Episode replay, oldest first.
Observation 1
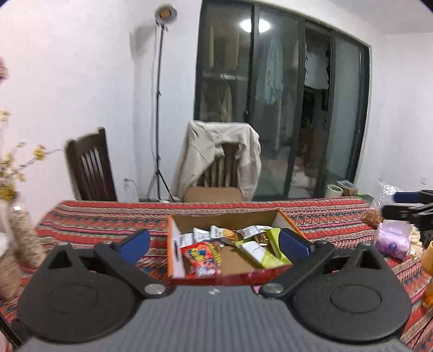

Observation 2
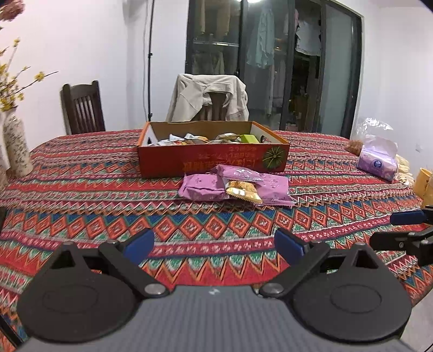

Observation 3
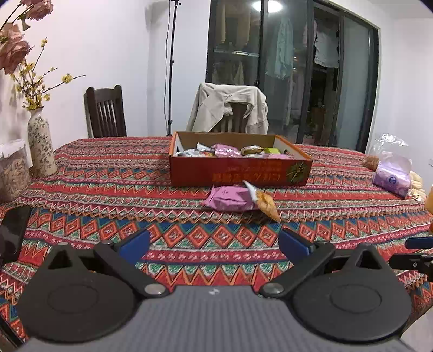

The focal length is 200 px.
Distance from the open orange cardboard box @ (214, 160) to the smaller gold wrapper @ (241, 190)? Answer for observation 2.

about 0.11 metres

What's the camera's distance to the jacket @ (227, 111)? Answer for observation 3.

about 1.37 metres

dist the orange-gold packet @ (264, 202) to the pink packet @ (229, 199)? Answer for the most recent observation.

about 0.06 metres

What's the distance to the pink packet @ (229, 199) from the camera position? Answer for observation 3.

about 0.35 metres

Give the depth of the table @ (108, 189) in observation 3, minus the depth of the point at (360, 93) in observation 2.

-1.70 metres

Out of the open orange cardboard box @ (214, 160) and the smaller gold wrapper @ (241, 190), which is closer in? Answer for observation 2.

the smaller gold wrapper

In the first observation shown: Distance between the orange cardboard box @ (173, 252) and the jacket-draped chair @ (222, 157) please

about 1.03 metres

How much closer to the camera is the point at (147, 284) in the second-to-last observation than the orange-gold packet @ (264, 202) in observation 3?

0.27 metres

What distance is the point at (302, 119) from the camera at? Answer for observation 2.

about 3.62 metres

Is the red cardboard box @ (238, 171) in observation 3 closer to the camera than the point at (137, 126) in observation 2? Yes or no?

yes

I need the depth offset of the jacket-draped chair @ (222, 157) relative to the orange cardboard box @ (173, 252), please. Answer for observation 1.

about 0.97 metres

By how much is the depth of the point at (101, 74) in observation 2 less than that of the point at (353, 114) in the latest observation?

1.03 metres

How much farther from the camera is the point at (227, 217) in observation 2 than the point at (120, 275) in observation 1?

0.24 metres

